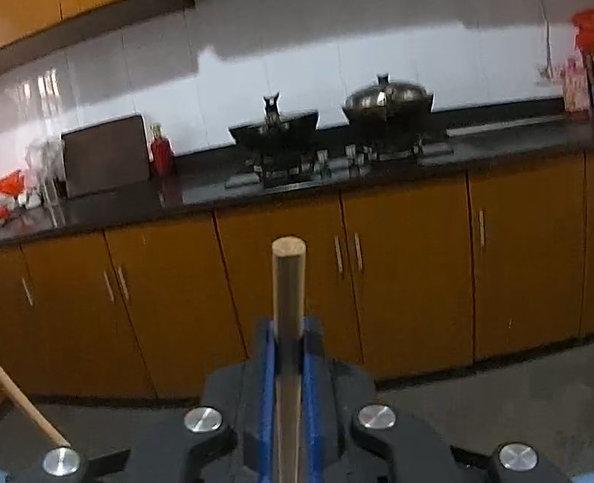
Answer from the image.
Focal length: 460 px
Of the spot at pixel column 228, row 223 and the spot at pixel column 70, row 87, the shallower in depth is the spot at pixel column 228, row 223.
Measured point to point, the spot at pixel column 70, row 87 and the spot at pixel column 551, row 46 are 213 centimetres apart.
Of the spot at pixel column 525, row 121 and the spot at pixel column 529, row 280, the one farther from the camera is the spot at pixel column 525, row 121.
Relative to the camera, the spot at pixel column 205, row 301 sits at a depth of 143 centimetres.
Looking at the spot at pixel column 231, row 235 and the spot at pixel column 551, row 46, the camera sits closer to the spot at pixel column 231, row 235.
